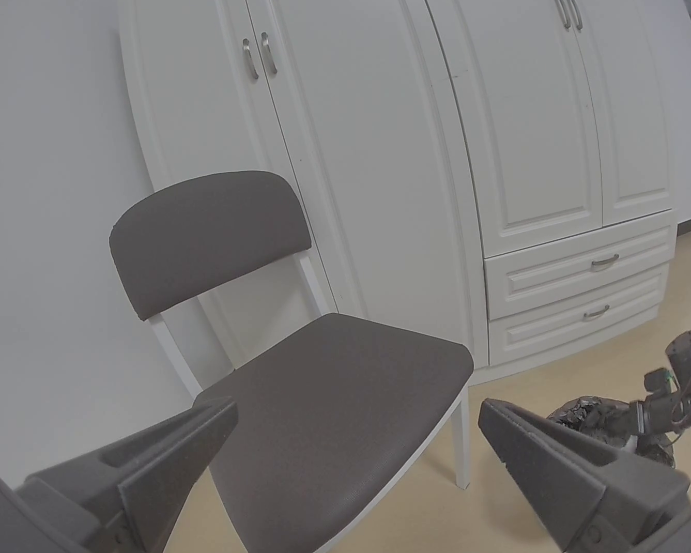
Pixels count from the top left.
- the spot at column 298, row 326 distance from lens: 738 mm
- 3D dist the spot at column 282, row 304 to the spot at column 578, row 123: 921 mm
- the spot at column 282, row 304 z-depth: 713 mm
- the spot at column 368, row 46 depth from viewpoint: 471 mm
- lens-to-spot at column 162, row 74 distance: 504 mm
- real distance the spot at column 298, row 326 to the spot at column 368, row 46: 718 mm
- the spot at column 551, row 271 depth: 616 mm
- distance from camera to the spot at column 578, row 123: 477 mm
